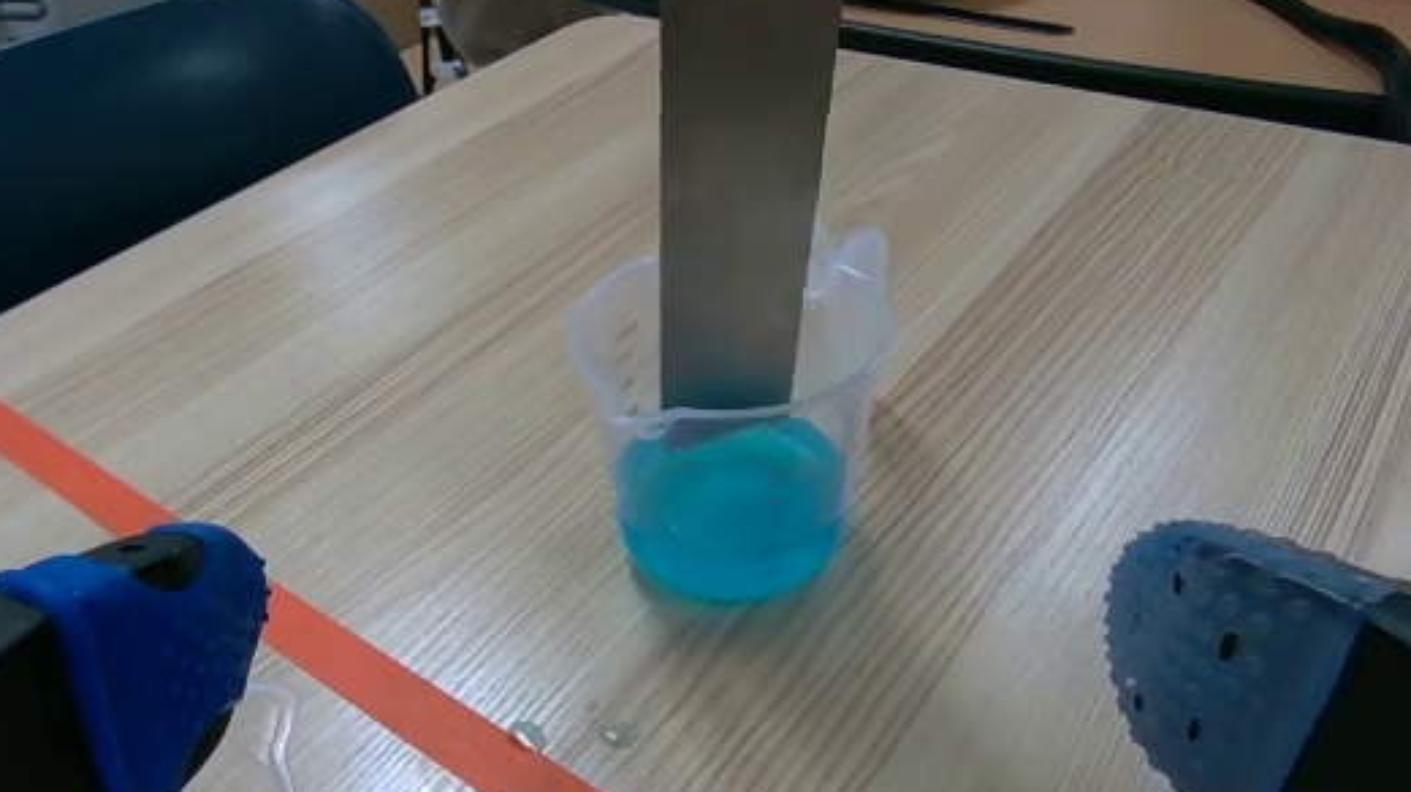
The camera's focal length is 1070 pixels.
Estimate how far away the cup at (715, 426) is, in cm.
31.0
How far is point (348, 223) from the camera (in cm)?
57.4
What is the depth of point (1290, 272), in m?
0.455
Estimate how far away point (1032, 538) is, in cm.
35.4
